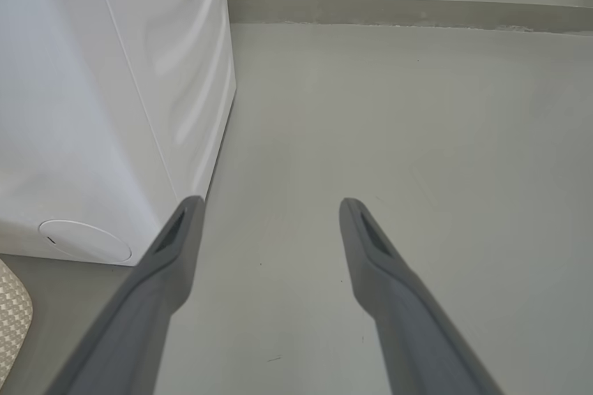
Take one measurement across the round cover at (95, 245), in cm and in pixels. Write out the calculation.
Physical size ≈ 10.6 cm
Edge pixels: (39, 227), (129, 257)
Size in pixels = √((129 - 39)² + (257 - 227)²) = 95 px
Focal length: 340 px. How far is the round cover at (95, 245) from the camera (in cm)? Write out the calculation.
Depth = focal length × physical size / size in pixels = 340 × 10.6 / 95 = 37.9 cm
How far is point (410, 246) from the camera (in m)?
0.450
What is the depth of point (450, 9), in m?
0.807
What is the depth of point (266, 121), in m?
0.633
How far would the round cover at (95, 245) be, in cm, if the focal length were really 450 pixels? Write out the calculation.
Depth = focal length × physical size / size in pixels = 450 × 10.6 / 95 = 50.2 cm
